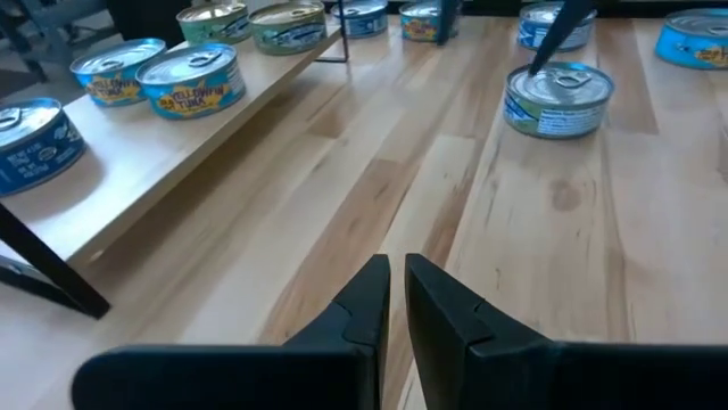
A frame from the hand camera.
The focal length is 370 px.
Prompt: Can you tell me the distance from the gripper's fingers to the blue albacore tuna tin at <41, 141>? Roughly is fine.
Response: 11 inches

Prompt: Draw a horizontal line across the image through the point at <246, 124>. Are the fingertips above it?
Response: no

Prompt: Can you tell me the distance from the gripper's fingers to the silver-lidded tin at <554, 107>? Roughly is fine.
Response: 10 inches

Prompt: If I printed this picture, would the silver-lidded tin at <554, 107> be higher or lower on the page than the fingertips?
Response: higher

